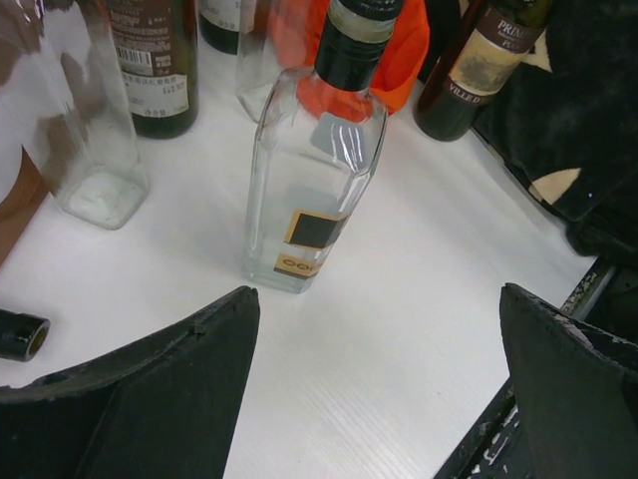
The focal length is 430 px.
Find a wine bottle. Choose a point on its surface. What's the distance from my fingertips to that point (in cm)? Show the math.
Where the fingertips would meet: at (377, 295), depth ≈ 14.9 cm
Wine bottle: at (504, 24), depth ≈ 39.4 cm
Ahead = object depth − fingertip depth = 39.4 − 14.9 = 24.5 cm
Right of the fingertips ≈ 11.4 cm
Down from the fingertips ≈ -21.8 cm
Straight-line distance = √(ahead² + right² + down²) = √(24.5² + 11.4² + (-21.8)²) = 34.7 cm
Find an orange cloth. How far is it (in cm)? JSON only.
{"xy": [296, 19], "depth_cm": 37.3}
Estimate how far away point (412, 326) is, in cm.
40.9
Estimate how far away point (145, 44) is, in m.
0.311
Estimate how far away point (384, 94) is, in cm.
43.2
